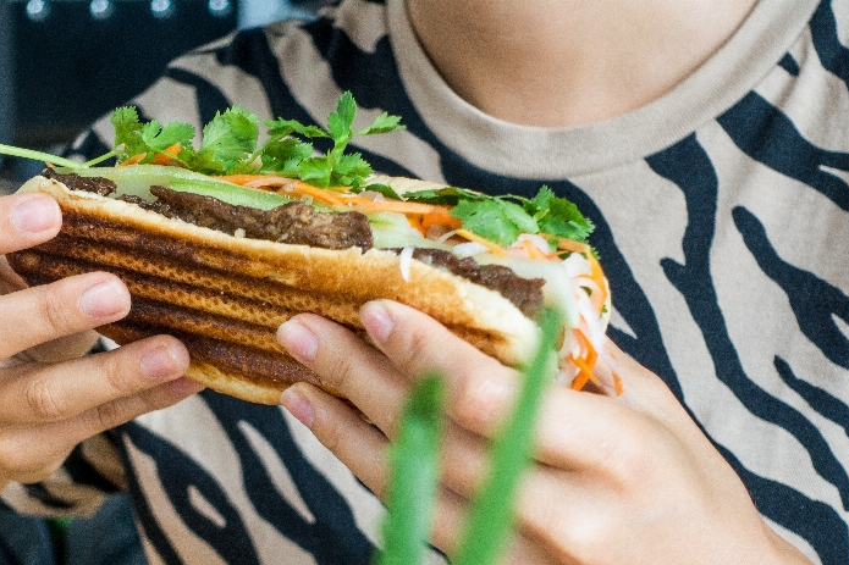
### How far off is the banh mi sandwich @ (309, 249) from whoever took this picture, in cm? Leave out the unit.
51.9

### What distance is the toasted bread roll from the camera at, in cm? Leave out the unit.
53.3

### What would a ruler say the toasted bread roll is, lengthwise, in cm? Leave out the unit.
16.4

